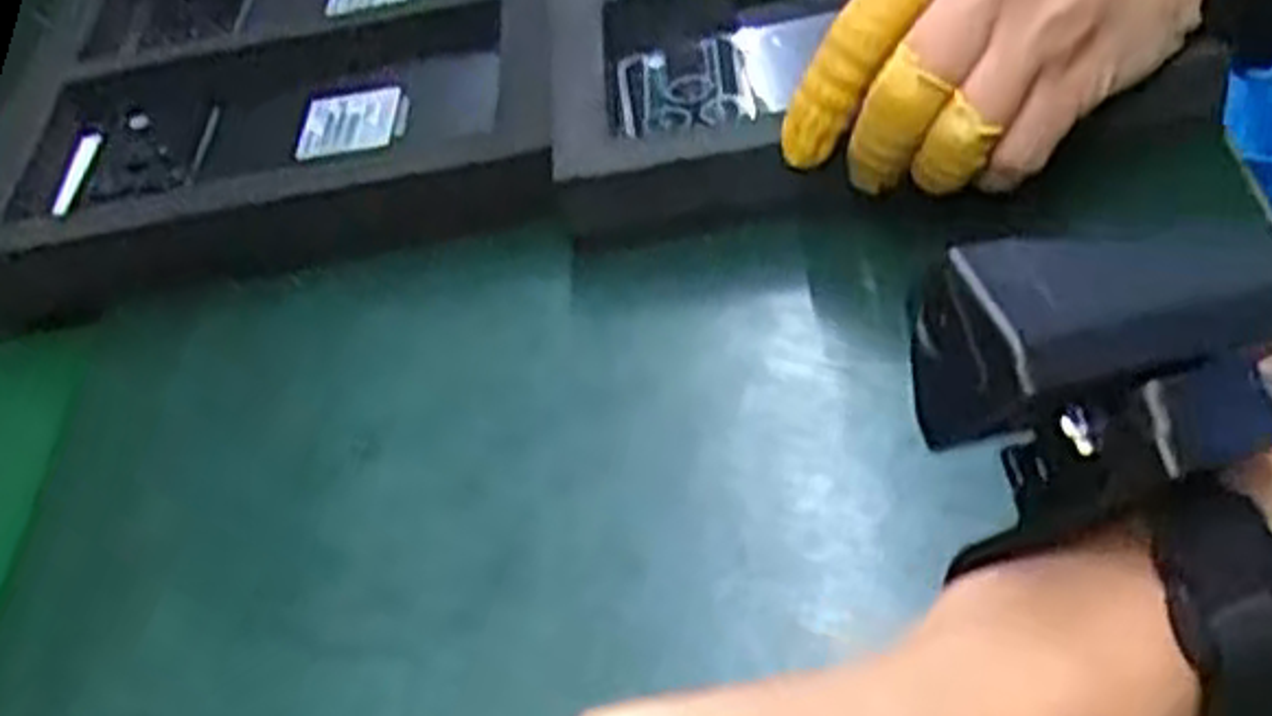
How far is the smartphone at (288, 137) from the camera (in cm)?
54.0
